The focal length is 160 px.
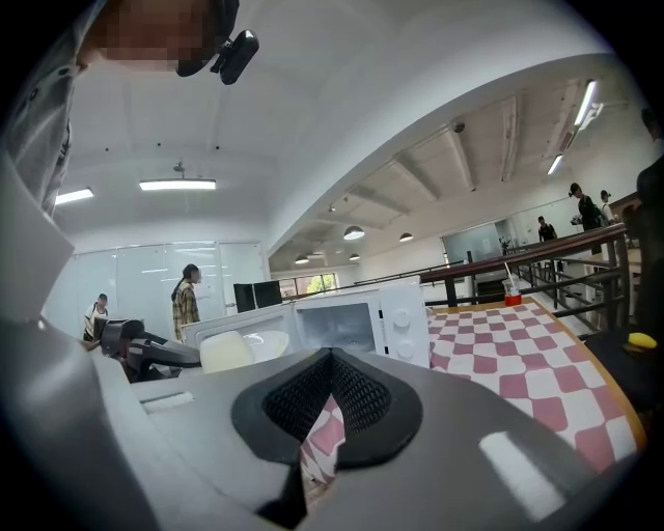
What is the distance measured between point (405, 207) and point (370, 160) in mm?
4628

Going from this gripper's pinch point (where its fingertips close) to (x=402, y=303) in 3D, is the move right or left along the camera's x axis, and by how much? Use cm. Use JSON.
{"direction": "right", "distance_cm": 17.7}

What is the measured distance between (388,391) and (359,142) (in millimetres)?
1995

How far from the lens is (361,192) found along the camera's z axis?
13.587 ft

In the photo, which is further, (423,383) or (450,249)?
(450,249)

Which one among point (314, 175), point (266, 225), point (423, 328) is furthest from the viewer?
point (266, 225)

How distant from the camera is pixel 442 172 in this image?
361.4 cm

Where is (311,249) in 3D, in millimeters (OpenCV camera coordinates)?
(-768, -688, 5735)

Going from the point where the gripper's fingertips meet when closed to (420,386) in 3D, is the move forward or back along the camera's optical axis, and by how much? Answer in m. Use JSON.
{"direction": "back", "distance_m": 0.048}

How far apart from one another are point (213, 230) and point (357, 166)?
319.6 cm

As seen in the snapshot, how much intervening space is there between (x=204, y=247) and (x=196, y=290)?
0.93 meters

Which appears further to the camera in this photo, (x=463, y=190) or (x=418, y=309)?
(x=463, y=190)

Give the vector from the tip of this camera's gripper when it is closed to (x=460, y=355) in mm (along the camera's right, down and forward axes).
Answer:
(416, 227, 276)

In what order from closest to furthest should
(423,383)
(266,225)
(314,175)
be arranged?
(423,383) < (314,175) < (266,225)

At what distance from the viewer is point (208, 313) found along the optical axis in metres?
2.71

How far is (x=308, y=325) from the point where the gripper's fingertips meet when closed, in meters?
0.56

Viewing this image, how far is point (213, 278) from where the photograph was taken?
286.9cm

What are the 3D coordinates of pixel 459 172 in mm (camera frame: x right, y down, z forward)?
(3810, -2878, 3534)

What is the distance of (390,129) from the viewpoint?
3.761 feet

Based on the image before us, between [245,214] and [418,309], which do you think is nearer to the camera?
[418,309]

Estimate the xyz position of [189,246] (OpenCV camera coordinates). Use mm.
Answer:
(-2990, -455, 2595)

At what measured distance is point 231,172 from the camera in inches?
103.43

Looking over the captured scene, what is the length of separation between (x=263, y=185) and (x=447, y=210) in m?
5.74

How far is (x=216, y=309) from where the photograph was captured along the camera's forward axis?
2.83 m

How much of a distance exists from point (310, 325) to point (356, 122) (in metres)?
2.10

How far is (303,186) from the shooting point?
90.73 inches

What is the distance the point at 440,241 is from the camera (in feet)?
15.41
